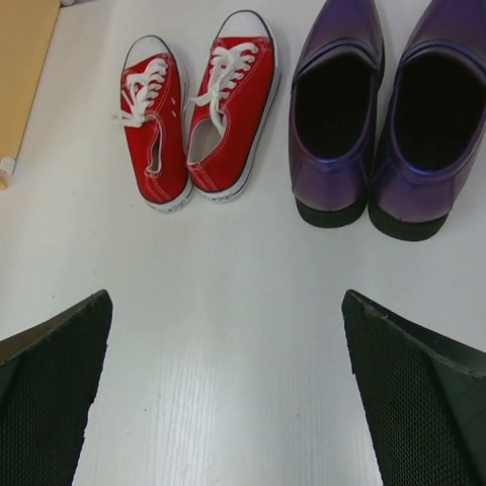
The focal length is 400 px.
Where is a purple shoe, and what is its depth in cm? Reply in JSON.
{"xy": [447, 91], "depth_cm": 33.3}
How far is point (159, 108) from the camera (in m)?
0.435
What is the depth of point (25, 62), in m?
0.579
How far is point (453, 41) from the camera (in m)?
0.343
